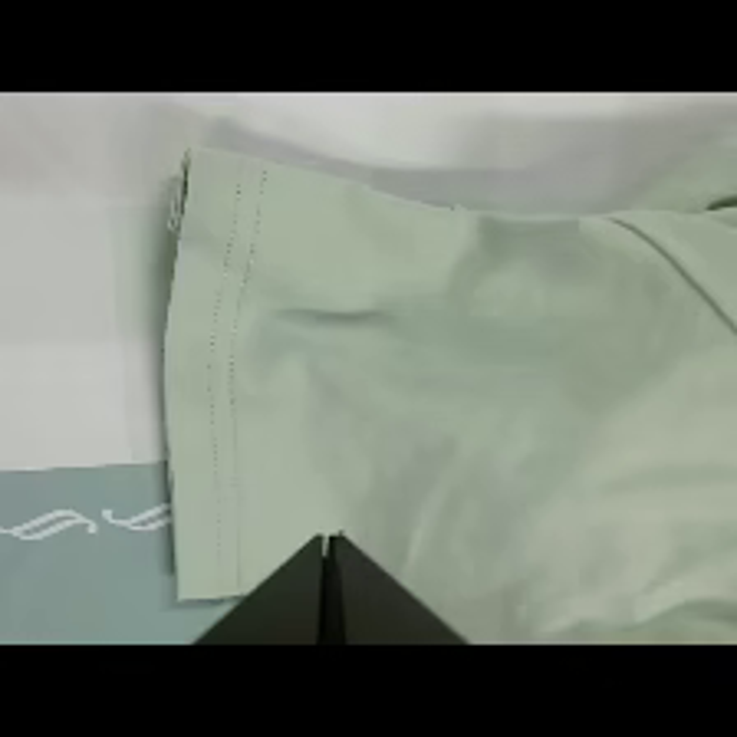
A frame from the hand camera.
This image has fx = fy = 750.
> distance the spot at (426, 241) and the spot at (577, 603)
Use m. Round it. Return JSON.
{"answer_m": 0.16}
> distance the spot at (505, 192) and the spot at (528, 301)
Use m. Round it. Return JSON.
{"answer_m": 0.04}
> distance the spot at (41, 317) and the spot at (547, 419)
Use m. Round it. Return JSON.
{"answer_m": 0.18}
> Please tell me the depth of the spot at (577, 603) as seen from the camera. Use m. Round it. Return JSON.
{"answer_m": 0.30}
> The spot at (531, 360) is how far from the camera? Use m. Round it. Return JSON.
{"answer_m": 0.27}
